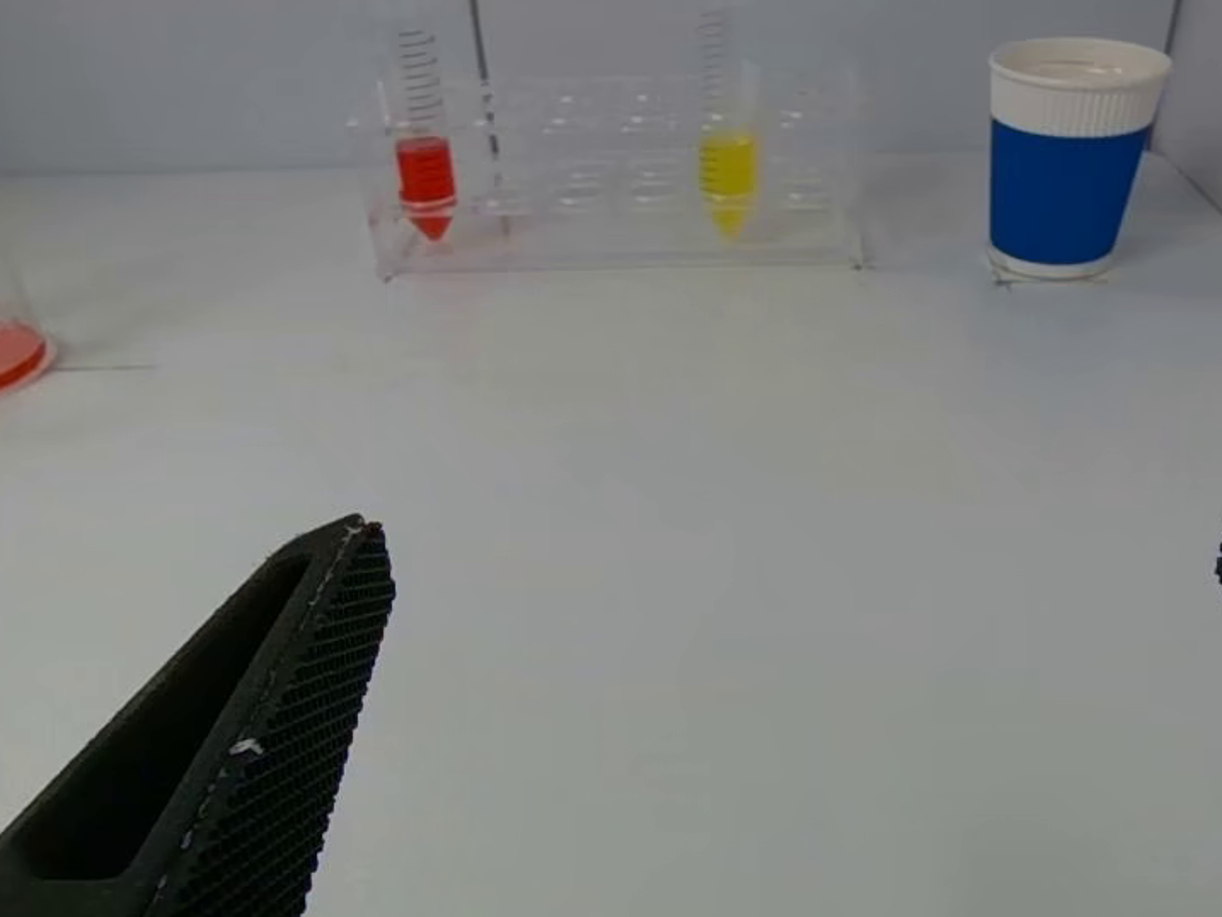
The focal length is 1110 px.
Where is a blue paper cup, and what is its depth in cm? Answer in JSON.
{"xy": [1079, 84], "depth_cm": 45.7}
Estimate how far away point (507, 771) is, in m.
0.291
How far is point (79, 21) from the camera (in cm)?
63.8
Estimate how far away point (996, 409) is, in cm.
43.0
